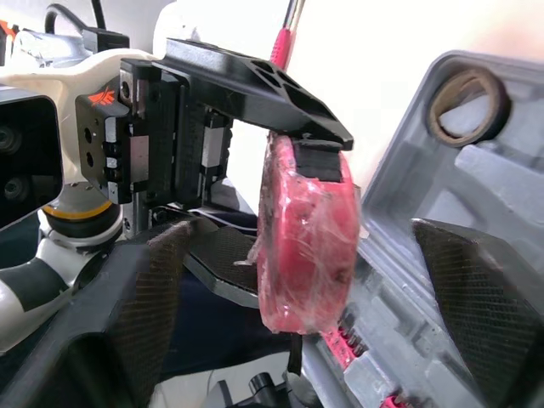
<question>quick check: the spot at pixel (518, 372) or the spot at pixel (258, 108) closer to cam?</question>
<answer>the spot at pixel (518, 372)</answer>
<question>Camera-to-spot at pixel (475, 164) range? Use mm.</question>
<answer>176mm</answer>
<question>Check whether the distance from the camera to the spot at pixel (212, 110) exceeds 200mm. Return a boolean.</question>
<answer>false</answer>
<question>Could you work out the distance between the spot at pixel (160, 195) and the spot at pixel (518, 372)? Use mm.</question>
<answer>127mm</answer>
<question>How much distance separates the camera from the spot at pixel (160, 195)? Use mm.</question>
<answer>140mm</answer>
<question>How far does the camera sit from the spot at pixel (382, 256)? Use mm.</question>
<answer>220mm</answer>
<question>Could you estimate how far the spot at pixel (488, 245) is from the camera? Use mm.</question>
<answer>72mm</answer>
